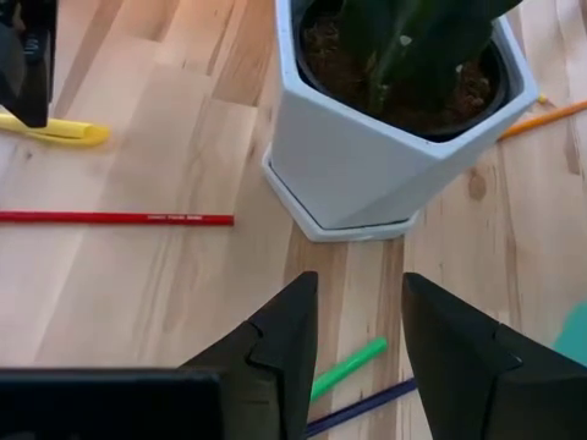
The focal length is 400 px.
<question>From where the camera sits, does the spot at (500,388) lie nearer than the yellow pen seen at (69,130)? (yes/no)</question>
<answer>yes</answer>
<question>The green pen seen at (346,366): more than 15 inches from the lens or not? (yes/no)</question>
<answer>no</answer>
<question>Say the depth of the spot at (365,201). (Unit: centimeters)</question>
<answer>21.6 centimeters</answer>
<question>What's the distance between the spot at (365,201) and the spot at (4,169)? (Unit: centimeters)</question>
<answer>24.4 centimeters</answer>
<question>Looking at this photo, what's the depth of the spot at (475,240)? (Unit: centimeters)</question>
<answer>31.1 centimeters</answer>
